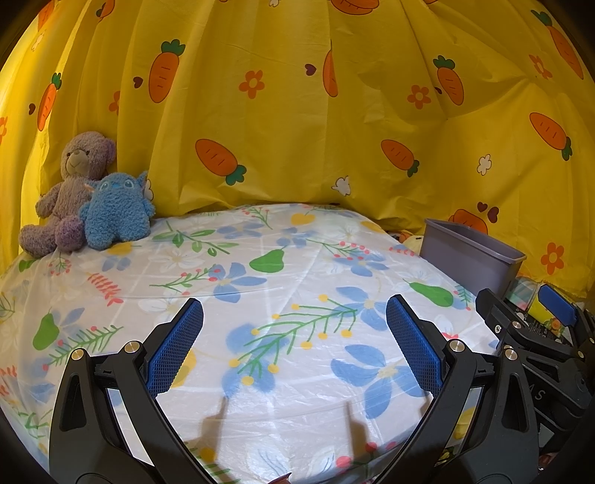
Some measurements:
Query: Does pixel (261, 220) lie farther from the camera than pixel (366, 175)?
A: No B: Yes
Result: A
Query: For the log: distance between pixel (416, 300) and pixel (261, 220)?
A: 15.4 inches B: 23.3 inches
Result: A
Query: Depth ordering question: pixel (255, 312) in front of pixel (364, 126) relative to the camera?
A: No B: Yes
Result: B
Query: How distant is pixel (340, 117) from pixel (366, 175)?
A: 1.7 inches B: 8.3 inches C: 0.8 inches D: 3.8 inches
Result: B
Query: Please identify which of pixel (269, 166) and pixel (416, 300) is nearest the camera.
A: pixel (416, 300) B: pixel (269, 166)
Result: A
Query: Estimate how far from the lens pixel (340, 117) is.
A: 12.6 inches B: 20.0 inches C: 8.0 inches
Result: B
